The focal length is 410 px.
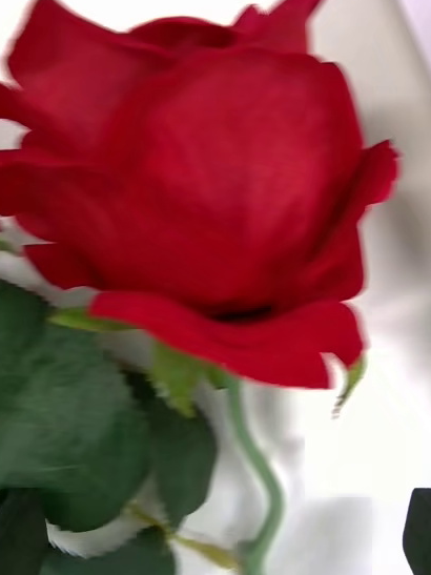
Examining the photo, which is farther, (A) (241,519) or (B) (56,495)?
(A) (241,519)

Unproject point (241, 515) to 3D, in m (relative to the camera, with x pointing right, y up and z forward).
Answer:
(0.008, -0.073, 0.130)

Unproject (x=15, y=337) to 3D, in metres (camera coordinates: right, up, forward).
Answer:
(-0.052, -0.013, 0.106)

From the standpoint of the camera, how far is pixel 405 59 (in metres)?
0.123

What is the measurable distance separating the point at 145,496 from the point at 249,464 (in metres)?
0.034

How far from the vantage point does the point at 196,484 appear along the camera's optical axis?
121 mm

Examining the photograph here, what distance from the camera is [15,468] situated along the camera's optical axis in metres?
0.096

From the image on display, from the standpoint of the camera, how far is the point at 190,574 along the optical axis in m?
0.131

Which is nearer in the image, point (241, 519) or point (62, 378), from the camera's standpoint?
point (62, 378)

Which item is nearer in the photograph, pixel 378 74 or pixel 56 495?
pixel 56 495

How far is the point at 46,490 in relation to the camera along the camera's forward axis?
99 mm

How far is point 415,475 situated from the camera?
0.417 ft

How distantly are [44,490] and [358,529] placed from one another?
0.315 feet

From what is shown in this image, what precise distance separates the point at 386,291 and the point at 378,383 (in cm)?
2.8

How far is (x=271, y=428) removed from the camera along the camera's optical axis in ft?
0.422

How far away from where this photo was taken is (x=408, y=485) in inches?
5.01

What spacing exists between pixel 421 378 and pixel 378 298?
2.8cm

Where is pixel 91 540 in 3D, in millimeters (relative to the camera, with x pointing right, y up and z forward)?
(-40, -82, 130)

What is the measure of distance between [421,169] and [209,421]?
3.94 inches

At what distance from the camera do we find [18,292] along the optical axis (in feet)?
0.373

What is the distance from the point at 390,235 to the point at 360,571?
107mm
